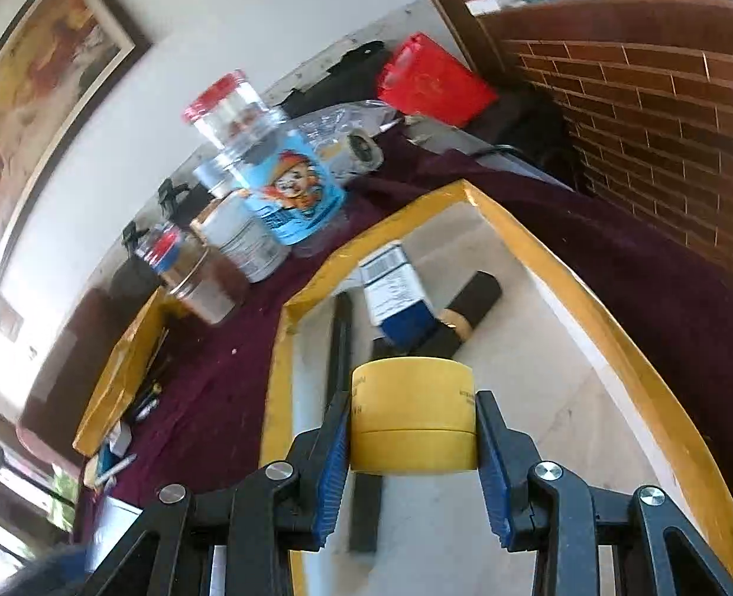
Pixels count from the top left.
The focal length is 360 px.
What's the z-distance of point column 171, row 116 from the camera?
Roughly 136 cm.
What's the z-distance of point column 651, row 452 from the camera?
Roughly 11 cm.
What's the z-distance of point column 461, row 284 from the camera?
Roughly 25 cm.
